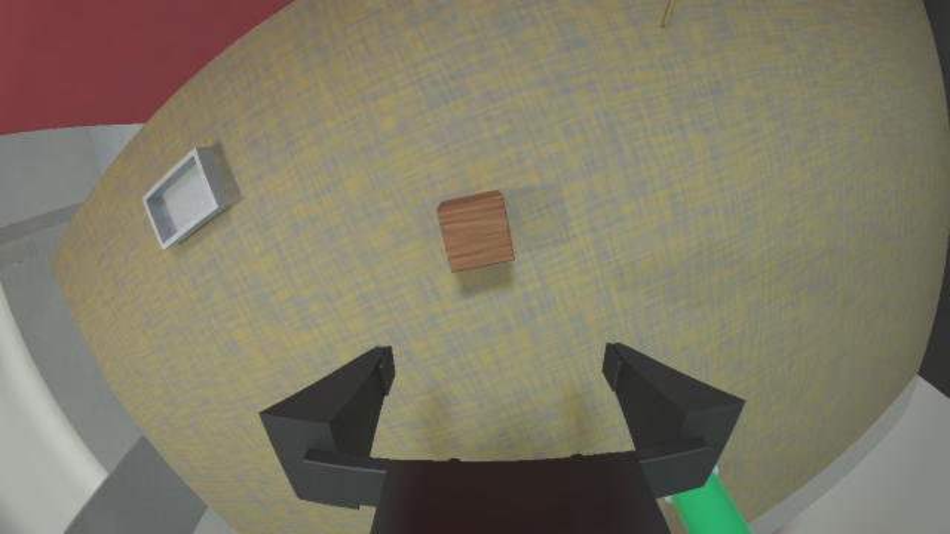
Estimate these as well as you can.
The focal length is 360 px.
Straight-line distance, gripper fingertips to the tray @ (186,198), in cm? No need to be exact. 33
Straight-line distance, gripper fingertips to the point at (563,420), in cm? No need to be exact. 23
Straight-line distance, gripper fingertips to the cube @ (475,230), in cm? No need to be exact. 10
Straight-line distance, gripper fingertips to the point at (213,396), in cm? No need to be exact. 40
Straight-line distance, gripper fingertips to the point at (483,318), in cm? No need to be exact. 14
